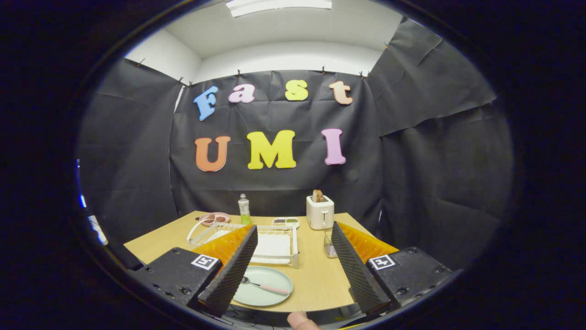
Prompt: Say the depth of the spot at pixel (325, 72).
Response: That's 1.11 m.

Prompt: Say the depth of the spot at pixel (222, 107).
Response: That's 1.02 m.

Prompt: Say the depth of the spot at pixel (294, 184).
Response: That's 1.06 m.

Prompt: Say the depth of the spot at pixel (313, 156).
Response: That's 1.08 m.

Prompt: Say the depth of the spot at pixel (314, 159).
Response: That's 1.08 m.

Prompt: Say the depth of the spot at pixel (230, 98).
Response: That's 1.02 m.

